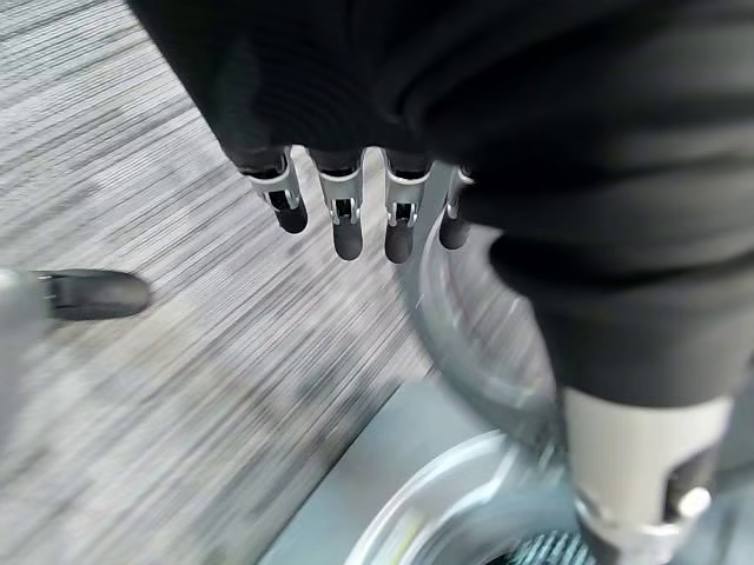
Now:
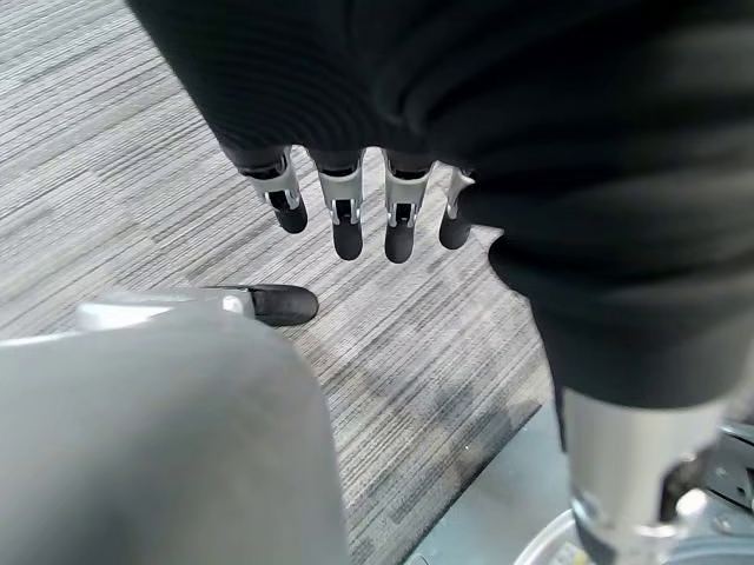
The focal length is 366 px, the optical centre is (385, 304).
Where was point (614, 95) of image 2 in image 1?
on the gripper
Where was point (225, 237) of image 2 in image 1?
[18, 210]
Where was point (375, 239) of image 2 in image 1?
[225, 219]
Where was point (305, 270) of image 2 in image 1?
[134, 252]
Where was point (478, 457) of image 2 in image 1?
[340, 442]
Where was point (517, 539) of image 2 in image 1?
[370, 515]
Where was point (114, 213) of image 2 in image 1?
out of view
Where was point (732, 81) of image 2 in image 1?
on the gripper
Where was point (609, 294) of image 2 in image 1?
on the gripper
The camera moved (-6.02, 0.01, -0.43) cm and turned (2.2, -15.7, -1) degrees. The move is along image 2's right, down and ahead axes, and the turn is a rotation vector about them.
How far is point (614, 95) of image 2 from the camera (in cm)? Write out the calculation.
Match in image 1: it moves with the camera, so can't triangulate
Depth by eye ≈ 3.7 cm
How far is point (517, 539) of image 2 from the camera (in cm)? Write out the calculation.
Match in image 1: (370, 515)
Lens distortion: small
Without the rotation = (370, 515) rotated by (-2.2, 15.7, 1) degrees = (469, 541)
Disparity in x = 469 − 517 = -48 px
Pixels from centre = 469 − 385 = 84 px
Depth = (focal length × move right − pixels from centre × move ahead) ÷ disparity = (366 × (-6.02) − 84 × (-0.43)) ÷ (-48) = (-2203.32 − (-36.12)) ÷ (-48) = -2167.2 ÷ (-48) = 45.1 cm
